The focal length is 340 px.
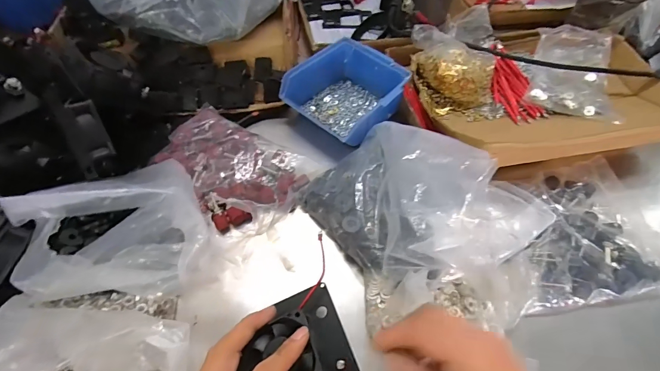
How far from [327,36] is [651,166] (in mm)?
504

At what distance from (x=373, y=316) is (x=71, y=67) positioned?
0.404 metres

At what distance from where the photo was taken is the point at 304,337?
0.274 metres

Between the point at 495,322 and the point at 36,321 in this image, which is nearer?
the point at 36,321

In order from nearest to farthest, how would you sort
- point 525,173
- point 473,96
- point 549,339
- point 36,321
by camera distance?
point 36,321 < point 549,339 < point 525,173 < point 473,96

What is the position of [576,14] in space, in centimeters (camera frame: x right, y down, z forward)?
(40.6, -28.1, 55.4)

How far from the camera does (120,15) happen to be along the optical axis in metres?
0.416

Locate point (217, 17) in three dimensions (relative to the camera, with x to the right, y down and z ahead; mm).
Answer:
(-143, -213, 427)

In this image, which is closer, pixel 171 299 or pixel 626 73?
pixel 171 299

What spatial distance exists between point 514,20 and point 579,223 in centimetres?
39.5

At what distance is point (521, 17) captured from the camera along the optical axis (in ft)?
1.917

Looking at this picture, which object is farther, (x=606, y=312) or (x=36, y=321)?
(x=606, y=312)

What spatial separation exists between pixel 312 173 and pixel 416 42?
0.264 metres

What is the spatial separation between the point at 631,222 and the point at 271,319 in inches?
17.24

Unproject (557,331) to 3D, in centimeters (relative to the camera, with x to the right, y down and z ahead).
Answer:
(21.7, 13.9, 32.2)

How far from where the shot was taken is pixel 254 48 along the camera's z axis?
0.481m

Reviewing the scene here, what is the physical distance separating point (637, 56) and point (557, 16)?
0.140 metres

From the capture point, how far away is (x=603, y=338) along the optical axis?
1.060 ft

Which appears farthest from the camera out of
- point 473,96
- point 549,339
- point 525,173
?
point 473,96

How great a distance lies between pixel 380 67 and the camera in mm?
462

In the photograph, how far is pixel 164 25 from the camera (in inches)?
17.12

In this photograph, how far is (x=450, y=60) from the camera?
44.6 centimetres

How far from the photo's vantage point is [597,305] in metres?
0.336
